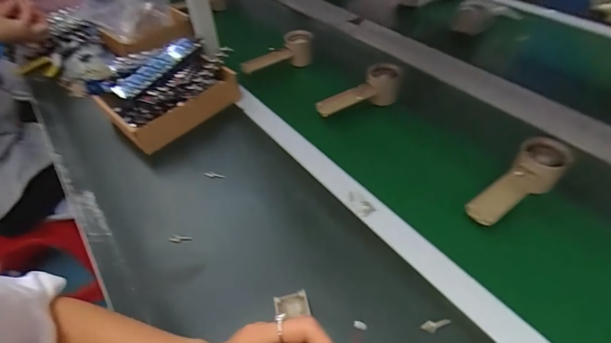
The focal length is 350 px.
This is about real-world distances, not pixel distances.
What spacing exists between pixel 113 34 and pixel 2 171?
38.8cm

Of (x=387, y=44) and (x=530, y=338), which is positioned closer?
(x=530, y=338)

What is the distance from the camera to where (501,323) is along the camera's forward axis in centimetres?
37.2

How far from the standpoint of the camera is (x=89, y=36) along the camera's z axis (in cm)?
83.2

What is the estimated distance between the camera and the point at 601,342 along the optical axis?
543 millimetres

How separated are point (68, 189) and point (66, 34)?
0.54 metres

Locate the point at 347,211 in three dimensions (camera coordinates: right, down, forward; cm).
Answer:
(5.6, 5.3, 46.0)

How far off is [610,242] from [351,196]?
0.41 m

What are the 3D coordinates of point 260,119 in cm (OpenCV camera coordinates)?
(-8.0, -9.2, 61.3)

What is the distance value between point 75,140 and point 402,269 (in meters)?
0.58

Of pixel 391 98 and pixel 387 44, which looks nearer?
pixel 391 98

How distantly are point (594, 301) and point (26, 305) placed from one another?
0.74 metres

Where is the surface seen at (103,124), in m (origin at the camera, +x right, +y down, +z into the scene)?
(-0.364, -0.085, 0.624)

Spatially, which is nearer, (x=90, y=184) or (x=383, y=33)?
(x=90, y=184)

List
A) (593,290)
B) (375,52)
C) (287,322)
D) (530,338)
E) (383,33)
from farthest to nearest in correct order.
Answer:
(383,33)
(375,52)
(593,290)
(530,338)
(287,322)

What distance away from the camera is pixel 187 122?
625mm

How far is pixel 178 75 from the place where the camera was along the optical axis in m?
0.55

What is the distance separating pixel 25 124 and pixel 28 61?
0.488ft

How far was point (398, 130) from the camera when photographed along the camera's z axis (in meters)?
0.64

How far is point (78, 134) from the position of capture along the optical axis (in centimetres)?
61.9

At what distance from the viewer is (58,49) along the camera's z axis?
0.84 metres

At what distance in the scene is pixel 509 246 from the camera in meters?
0.58

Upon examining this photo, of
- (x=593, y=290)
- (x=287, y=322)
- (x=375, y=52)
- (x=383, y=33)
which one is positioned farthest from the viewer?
(x=383, y=33)
